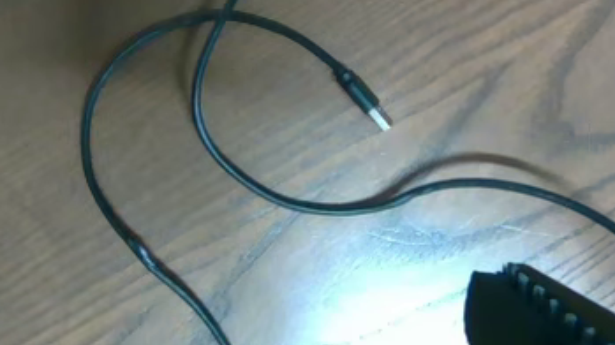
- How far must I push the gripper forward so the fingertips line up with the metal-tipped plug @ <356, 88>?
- 7.7 in.
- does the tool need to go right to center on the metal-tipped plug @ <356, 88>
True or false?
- True.
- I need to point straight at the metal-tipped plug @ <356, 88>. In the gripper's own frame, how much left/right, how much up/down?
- 2.6 in to the right and 2.1 in down.
